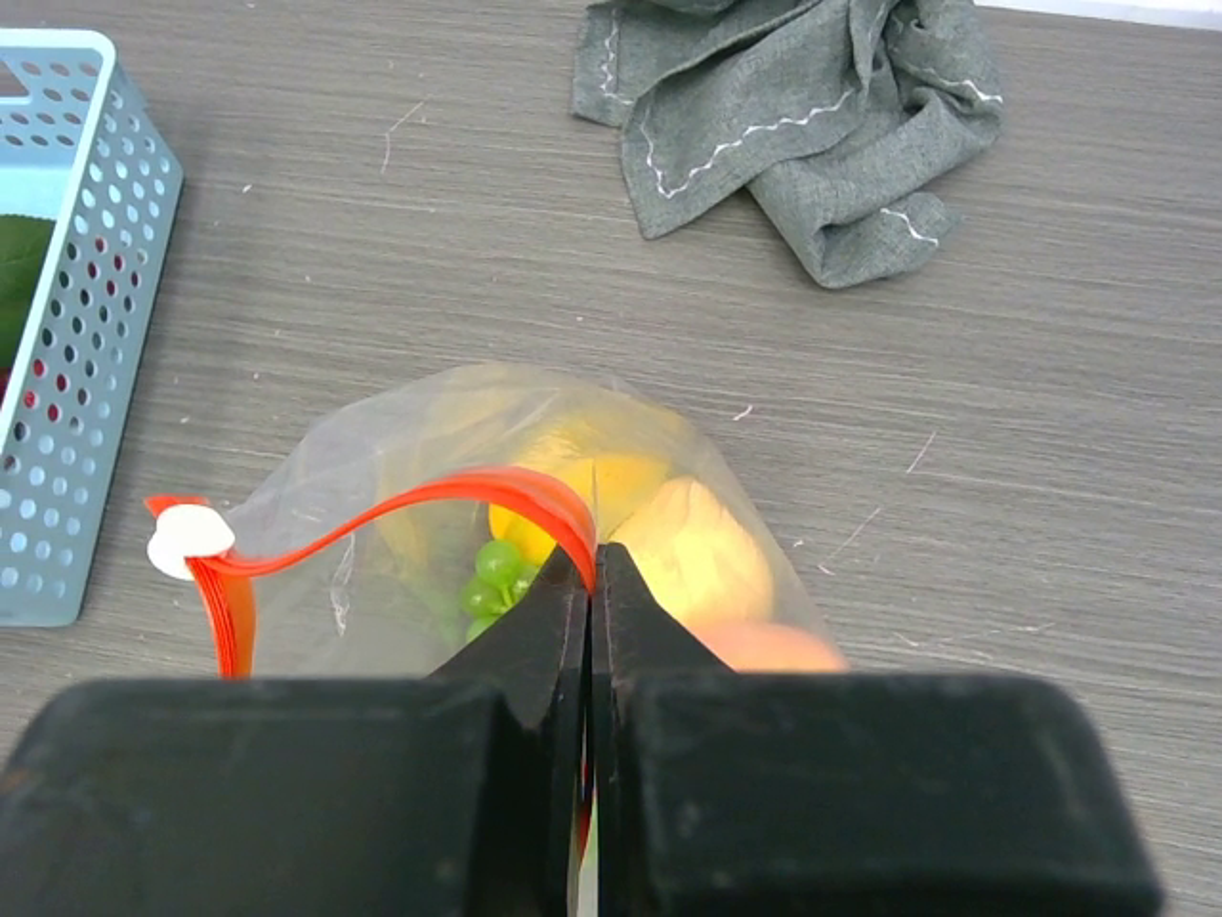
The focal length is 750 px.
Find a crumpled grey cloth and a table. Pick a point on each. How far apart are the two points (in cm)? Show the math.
Crumpled grey cloth: pixel (802, 115), depth ≈ 41.2 cm
Table: pixel (1070, 478), depth ≈ 37.6 cm
Gap across the image ≈ 23.6 cm
Depth gap = 41.2 - 37.6 = 3.6 cm
Distance = sqrt(gap across the image^2 + depth gap^2) = sqrt(23.6^2 + 3.6^2) = 23.9 cm
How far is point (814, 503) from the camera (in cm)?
37.3
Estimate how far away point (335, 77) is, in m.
0.464
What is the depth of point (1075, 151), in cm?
44.1
